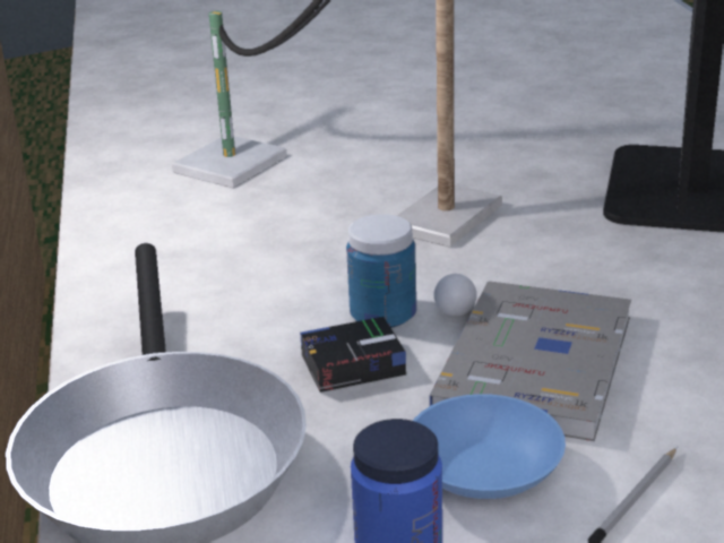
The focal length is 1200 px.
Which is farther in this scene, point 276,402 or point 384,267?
point 384,267

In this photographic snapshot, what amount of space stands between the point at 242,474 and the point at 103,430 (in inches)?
5.68

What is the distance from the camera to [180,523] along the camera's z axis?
2.846 ft

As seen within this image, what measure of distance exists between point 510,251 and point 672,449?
0.382 meters

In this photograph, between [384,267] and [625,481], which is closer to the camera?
[625,481]

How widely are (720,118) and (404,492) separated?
3.290 ft

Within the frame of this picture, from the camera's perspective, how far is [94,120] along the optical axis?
171.6cm

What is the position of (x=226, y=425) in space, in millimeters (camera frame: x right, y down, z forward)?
(-118, 134, 1041)

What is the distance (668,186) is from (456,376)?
1.620 ft

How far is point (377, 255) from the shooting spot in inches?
44.89

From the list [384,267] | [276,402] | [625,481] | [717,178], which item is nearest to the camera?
[625,481]

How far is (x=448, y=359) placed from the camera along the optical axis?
109.0 centimetres

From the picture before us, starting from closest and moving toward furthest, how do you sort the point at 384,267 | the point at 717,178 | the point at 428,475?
the point at 428,475 < the point at 384,267 < the point at 717,178

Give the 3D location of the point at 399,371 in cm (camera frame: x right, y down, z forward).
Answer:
(3.5, 9.2, 110.2)

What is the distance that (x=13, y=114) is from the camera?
8.370 feet

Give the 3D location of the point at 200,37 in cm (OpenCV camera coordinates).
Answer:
(-27.5, -39.9, 204.1)

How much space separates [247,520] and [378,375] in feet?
0.719

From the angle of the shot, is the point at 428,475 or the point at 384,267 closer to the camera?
the point at 428,475

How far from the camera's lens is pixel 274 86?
1812 mm

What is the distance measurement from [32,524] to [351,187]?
92.1 cm

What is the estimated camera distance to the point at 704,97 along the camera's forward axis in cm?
134.8

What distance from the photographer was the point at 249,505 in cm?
90.3

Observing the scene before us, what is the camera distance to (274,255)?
132.8cm
